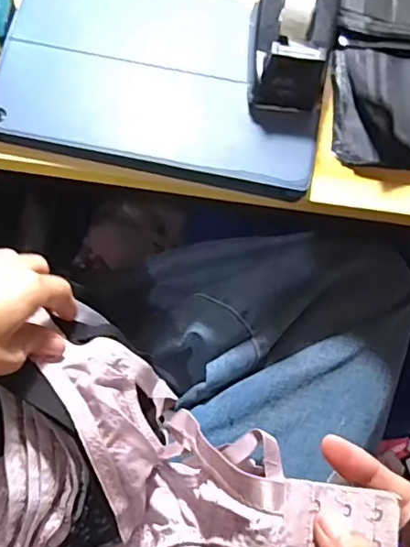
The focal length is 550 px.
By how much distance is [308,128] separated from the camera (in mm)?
413

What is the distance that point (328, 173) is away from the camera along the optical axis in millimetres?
416

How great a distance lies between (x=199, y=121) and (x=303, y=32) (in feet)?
0.298

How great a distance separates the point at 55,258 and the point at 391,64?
0.763m

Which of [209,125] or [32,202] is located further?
[32,202]

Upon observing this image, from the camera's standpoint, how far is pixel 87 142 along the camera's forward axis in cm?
40.8

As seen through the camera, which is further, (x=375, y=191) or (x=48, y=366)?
(x=375, y=191)

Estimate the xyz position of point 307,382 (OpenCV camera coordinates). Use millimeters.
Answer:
(84, 93, 465)

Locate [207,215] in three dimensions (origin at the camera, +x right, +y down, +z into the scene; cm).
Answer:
(0.0, -9.1, 91.3)

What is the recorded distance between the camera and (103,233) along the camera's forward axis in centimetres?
107.2

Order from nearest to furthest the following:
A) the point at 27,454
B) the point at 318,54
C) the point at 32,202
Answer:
the point at 27,454
the point at 318,54
the point at 32,202

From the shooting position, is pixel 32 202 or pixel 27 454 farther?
pixel 32 202

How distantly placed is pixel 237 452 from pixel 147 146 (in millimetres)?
249

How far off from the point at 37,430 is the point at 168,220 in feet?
2.565

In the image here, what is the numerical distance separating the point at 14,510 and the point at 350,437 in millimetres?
292

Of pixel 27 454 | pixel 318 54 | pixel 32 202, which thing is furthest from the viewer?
pixel 32 202

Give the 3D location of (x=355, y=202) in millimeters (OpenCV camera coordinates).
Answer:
(107, -49, 418)

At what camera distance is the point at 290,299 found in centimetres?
49.0

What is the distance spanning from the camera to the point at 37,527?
30.5 centimetres

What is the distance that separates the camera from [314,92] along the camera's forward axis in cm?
40.3

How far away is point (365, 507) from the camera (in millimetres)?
247

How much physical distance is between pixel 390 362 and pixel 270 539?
294 mm

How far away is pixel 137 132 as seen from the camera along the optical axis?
412 millimetres
